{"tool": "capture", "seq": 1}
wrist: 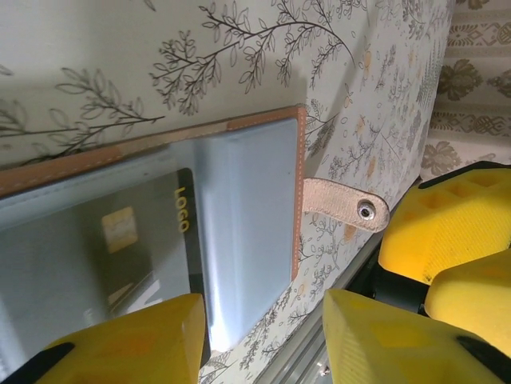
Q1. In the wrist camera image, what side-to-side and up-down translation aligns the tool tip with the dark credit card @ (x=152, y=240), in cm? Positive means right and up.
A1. [-3.3, +2.0]

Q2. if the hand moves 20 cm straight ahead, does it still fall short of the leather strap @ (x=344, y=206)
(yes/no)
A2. no

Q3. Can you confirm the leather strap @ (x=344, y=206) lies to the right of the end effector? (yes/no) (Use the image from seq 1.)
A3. yes

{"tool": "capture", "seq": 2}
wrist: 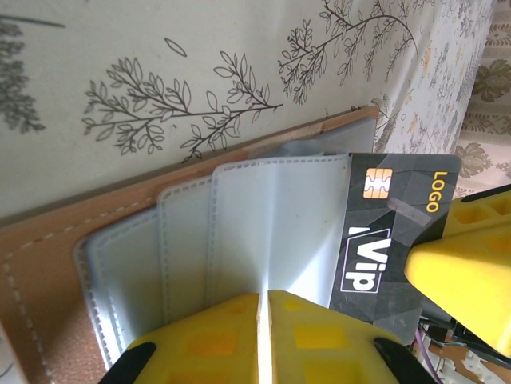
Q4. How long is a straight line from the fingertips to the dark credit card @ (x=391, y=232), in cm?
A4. 5.7

